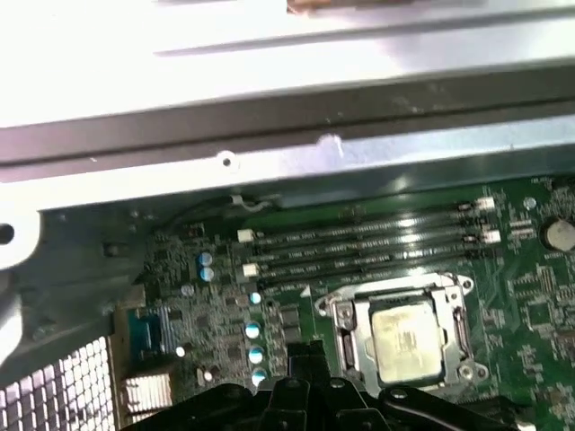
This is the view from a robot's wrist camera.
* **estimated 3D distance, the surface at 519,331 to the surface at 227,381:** 18.8 cm
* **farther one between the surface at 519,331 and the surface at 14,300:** The surface at 519,331
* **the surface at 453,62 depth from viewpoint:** 25.8 cm
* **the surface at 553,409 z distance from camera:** 22.4 cm
